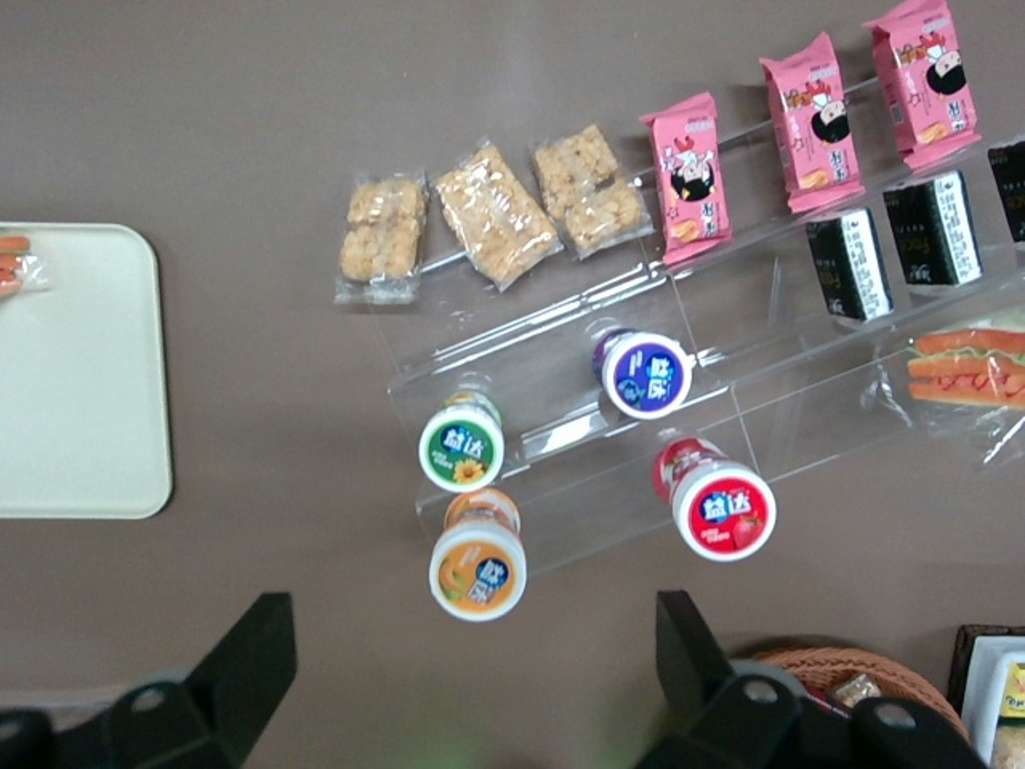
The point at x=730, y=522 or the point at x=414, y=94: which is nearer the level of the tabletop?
The point at x=414, y=94.
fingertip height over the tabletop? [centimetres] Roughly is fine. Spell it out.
Forty-one centimetres.
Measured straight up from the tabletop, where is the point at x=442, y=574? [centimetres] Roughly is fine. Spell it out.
Twenty-three centimetres.
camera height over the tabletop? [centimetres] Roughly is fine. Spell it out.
Fifty-six centimetres.
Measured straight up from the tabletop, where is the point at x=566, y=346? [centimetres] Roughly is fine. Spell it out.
Zero centimetres.
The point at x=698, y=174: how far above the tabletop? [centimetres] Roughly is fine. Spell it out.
Seven centimetres.
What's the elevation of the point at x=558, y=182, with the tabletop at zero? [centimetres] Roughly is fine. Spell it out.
Four centimetres.
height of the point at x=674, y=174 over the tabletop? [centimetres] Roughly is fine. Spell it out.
Seven centimetres.
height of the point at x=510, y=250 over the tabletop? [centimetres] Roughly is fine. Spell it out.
Five centimetres.
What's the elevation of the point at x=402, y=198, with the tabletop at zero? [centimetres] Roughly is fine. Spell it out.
Three centimetres.
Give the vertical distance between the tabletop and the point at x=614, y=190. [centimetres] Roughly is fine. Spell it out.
Five centimetres.
